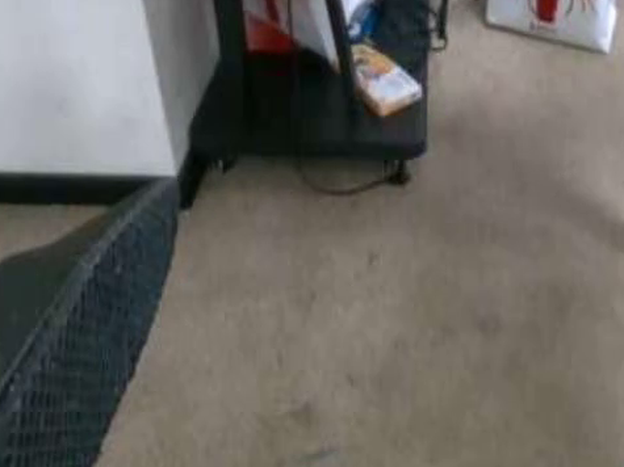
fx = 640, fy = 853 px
Which is farther from the spot the photo was taken from, pixel (x=151, y=437) or pixel (x=269, y=152)? pixel (x=269, y=152)
distance camera pixel (x=388, y=159)
Use inches. Round it. Just the number. 43
Tell me the distance between the camera and pixel (x=80, y=263). Use inches. Round it. Just the number. 4
Compute the depth of pixel (x=381, y=214) in camera coordinates. Use inches. Round it. Just the number. 43
How far back from the lens is pixel (x=485, y=0)? Use inches. Round it. Just the number. 61
please estimate depth for pixel (x=318, y=349)
Use inches. Round it. Just the number. 36
What's the spatial distance between pixel (x=485, y=0) and pixel (x=80, y=263)? Use inches. Round it. Just the number. 63
